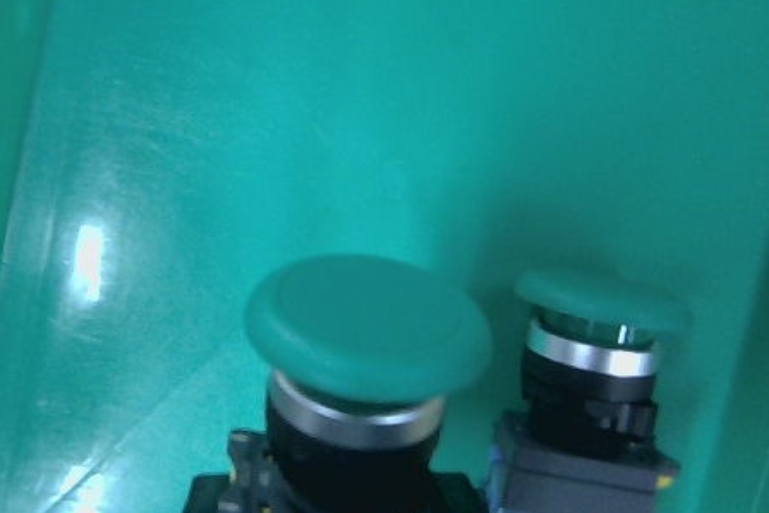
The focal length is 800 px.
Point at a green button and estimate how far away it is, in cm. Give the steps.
Position in the image: (363, 328)
Edge pixels: (248, 329), (486, 329)
Apparent size = 486 − 248 = 238 px
Real size ≈ 4.0 cm
Distance from the camera = focal length × real size ÷ apparent size = 800 × 4.0 ÷ 238 = 13.4 cm
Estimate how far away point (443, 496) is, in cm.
14.5
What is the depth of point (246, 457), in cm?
14.7
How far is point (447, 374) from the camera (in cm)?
12.4
